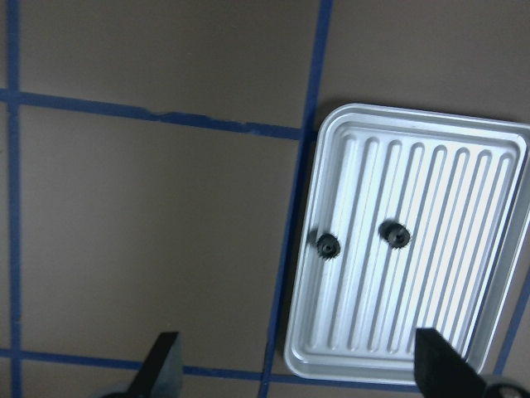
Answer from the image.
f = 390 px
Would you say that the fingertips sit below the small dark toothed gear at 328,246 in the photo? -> Yes
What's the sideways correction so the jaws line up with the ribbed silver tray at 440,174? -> 13.6 centimeters to the right
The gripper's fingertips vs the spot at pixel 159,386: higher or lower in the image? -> Higher
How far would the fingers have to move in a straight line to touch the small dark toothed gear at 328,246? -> Roughly 18.3 centimeters
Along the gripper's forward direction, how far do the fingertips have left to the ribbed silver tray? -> Roughly 17.7 centimeters
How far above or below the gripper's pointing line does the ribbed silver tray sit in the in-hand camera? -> 5.9 centimeters up
